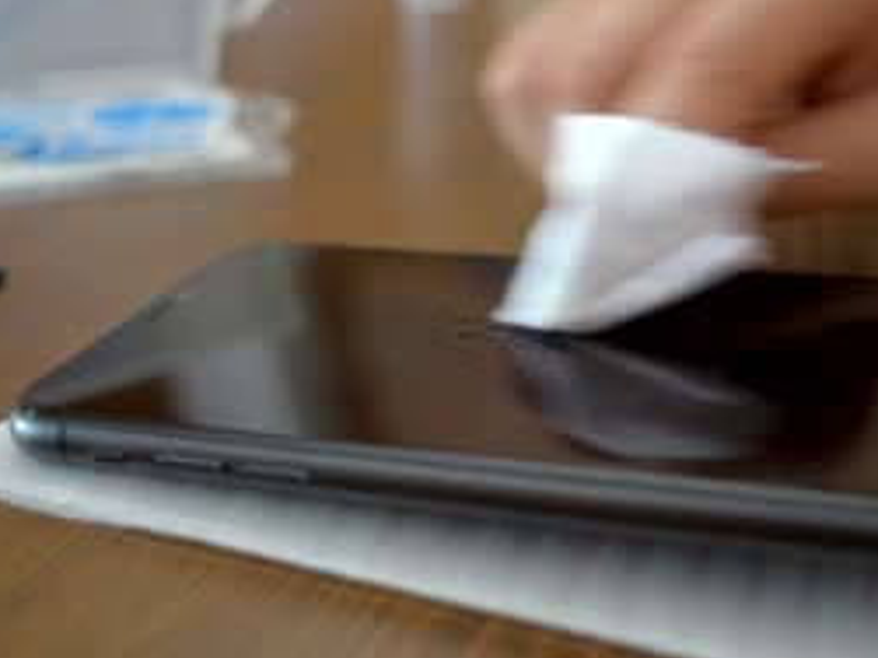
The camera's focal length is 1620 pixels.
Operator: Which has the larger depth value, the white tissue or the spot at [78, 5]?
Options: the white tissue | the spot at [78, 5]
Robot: the spot at [78, 5]
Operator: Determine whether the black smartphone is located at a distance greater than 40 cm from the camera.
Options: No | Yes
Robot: No
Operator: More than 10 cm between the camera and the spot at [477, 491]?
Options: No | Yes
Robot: Yes
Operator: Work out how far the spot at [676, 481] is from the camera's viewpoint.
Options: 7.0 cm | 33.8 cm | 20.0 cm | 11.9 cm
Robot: 20.0 cm
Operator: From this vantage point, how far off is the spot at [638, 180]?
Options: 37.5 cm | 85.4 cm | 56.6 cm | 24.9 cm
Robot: 24.9 cm
